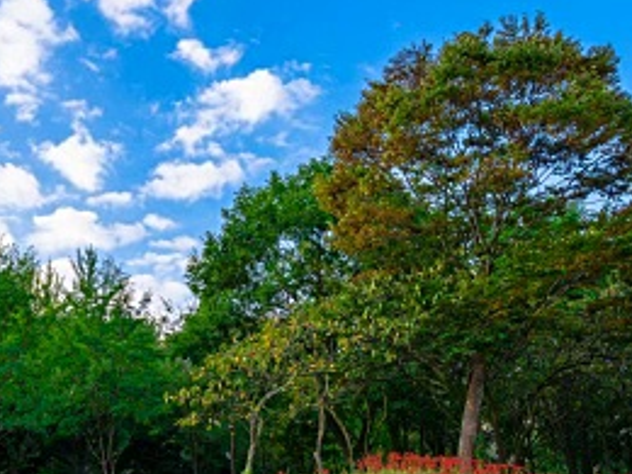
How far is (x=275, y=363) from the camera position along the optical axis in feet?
50.7

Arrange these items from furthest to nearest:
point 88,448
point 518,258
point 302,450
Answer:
point 302,450 → point 88,448 → point 518,258

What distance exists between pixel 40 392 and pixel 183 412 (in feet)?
16.3

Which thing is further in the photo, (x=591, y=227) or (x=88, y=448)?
(x=88, y=448)

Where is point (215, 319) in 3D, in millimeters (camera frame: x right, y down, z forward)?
(-2934, 2379, 19941)

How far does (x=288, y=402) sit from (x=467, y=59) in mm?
9085

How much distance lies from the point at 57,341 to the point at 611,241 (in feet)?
39.8

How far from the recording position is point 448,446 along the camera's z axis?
2478 centimetres

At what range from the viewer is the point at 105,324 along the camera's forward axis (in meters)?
17.1

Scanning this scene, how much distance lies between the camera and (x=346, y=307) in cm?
1575

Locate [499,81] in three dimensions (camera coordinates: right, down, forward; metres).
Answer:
(3.73, -3.22, 15.63)

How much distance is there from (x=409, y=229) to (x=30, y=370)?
9118 millimetres

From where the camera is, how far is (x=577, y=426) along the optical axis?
23592 millimetres

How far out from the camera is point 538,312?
51.3ft

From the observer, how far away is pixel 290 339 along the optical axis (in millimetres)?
15499

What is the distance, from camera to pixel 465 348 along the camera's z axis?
51.8 feet

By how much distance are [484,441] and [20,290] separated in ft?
50.9

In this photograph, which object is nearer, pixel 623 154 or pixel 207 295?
pixel 623 154

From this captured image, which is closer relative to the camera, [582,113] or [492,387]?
[582,113]

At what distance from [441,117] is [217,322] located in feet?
28.1

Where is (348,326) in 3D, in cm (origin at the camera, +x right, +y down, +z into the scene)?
(65, 200, 1572)

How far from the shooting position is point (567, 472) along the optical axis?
23.6 m

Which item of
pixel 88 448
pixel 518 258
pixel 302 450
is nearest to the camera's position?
pixel 518 258
